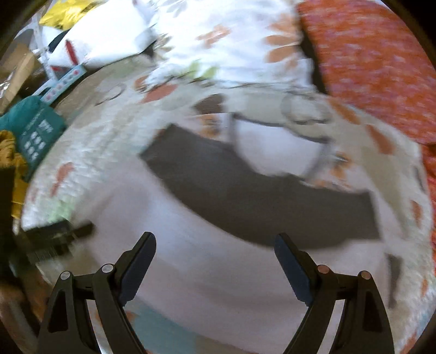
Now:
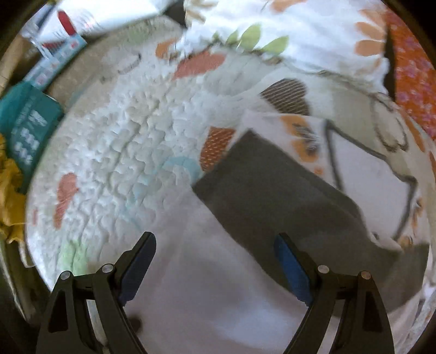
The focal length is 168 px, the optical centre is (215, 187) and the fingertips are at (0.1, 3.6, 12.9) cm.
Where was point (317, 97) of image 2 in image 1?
[233, 101]
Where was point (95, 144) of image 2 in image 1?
[89, 143]
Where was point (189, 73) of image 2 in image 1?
[152, 99]
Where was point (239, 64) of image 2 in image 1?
[184, 90]
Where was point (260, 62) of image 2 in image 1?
[197, 87]
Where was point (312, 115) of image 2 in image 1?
[224, 112]
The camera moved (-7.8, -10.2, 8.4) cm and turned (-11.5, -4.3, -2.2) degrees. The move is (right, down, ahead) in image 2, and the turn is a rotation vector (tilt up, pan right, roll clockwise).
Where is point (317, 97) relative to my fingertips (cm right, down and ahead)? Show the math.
In image 1: (233, 101)
Lens distortion: too large to triangulate
Depth ~ 17.6 cm
Right of the camera ~ 14.2 cm
Down from the camera ~ -12.4 cm
Offset = (right, down, depth) - fingertips = (14.2, -12.4, 17.6) - (0.1, 3.6, 12.9) = (14.1, -16.0, 4.7) cm
Between the fingers? no
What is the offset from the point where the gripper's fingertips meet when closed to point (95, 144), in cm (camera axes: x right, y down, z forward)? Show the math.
In image 1: (89, 143)
Lens distortion: too large to triangulate
Depth ~ 20.1 cm
Right of the camera ~ -18.2 cm
Down from the camera ~ -6.5 cm
Offset = (right, down, depth) - fingertips = (-18.2, -6.5, 20.1) - (0.1, 3.6, 12.9) = (-18.3, -10.1, 7.2) cm
Between the fingers? no
